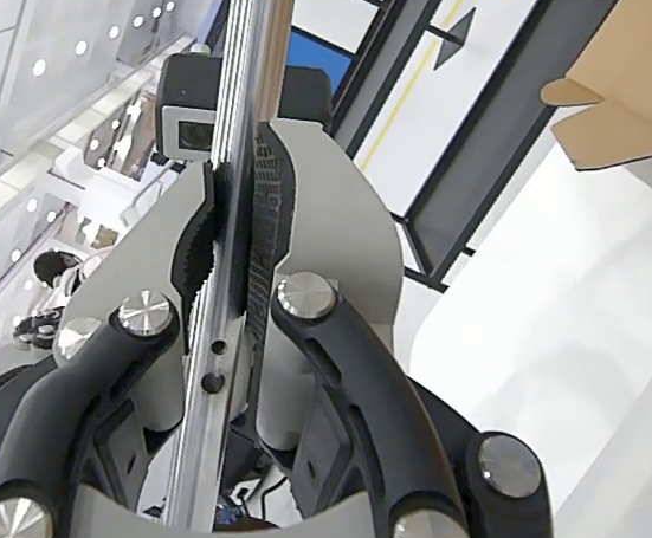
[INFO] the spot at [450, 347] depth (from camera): 60.7 centimetres
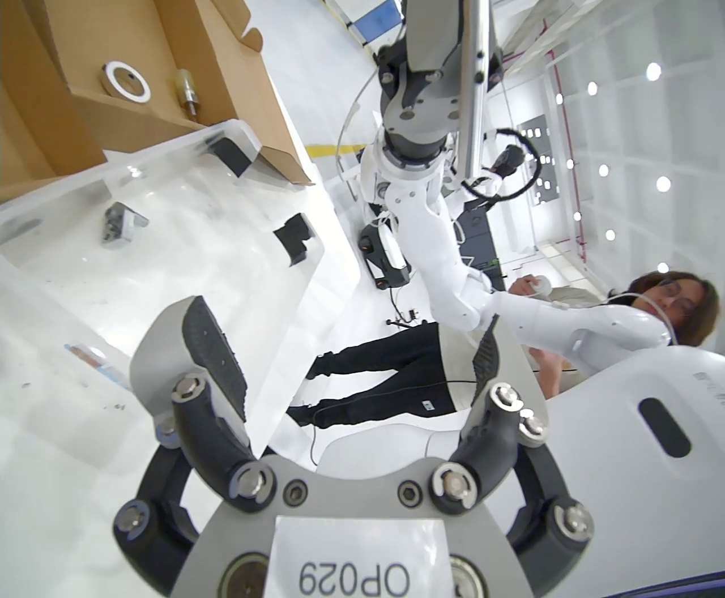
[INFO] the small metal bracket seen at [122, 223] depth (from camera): 23.7 centimetres
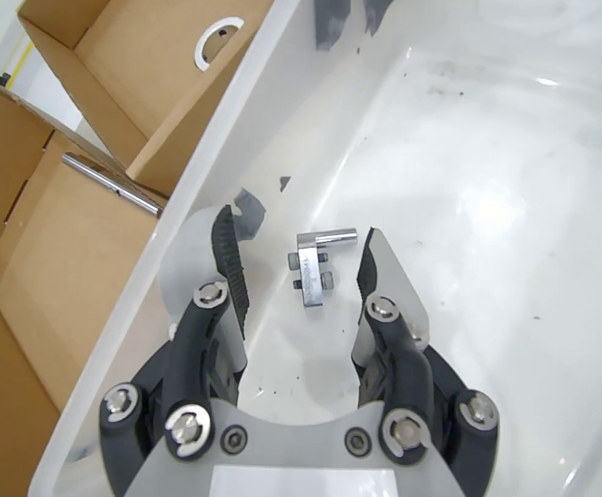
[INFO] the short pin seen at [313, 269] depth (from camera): 16.0 centimetres
